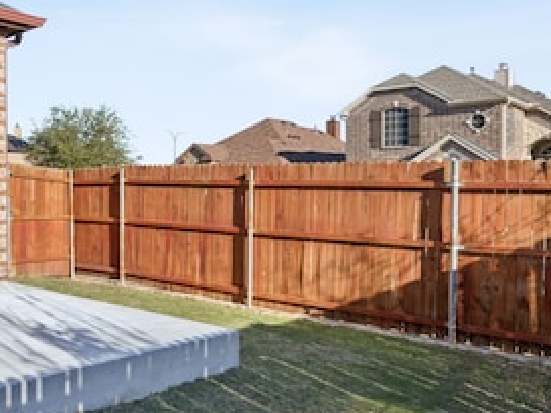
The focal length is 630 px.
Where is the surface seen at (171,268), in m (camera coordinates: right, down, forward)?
(-1.65, 0.96, 9.70)

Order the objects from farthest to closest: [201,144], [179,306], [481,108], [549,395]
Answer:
[201,144] > [481,108] > [179,306] > [549,395]

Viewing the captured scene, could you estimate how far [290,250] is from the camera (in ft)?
27.8

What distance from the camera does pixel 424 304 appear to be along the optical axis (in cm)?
748

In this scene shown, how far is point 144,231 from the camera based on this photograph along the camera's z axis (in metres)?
9.99

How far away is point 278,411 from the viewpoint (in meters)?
4.38

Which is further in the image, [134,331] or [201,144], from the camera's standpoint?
[201,144]

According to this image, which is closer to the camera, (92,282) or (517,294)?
(517,294)

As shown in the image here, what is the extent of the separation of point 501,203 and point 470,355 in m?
1.57

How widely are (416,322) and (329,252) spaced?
130cm

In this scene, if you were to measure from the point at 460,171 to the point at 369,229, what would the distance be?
4.05 ft

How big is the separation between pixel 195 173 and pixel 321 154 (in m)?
30.5

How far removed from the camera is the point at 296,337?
7.00m

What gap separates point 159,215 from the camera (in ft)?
32.2

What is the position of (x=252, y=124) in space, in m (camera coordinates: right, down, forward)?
(-1.69, -5.32, 41.15)

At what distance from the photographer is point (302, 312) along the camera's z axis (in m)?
8.41

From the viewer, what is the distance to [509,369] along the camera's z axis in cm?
633

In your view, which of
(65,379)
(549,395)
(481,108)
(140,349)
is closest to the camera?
(65,379)

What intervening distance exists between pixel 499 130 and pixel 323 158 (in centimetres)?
1163

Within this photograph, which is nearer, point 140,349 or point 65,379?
point 65,379

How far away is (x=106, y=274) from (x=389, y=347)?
547 cm

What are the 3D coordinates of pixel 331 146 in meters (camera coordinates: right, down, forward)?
(3.30, -3.90, 42.36)

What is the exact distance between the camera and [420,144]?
31.4m
